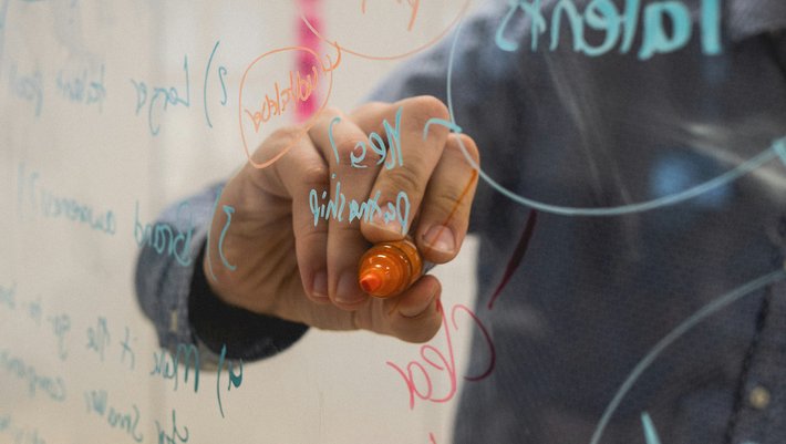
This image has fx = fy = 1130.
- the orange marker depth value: 39.5 centimeters
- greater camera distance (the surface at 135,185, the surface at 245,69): The surface at 135,185
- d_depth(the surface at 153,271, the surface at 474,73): 14.7 centimeters
